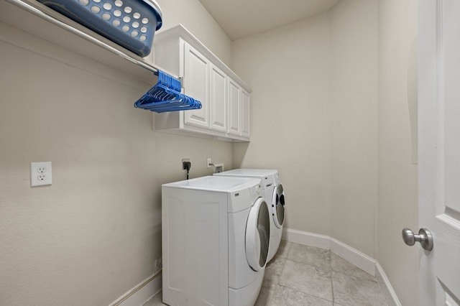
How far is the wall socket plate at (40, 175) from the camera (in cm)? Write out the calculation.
Edges: (41, 161), (41, 186)
True size ≈ 12.7 cm
Apparent size = 186 − 161 = 25 px
Focal length ≈ 180 px
Depth = focal length × true size ÷ apparent size = 180 × 12.7 ÷ 25 = 91.4 cm
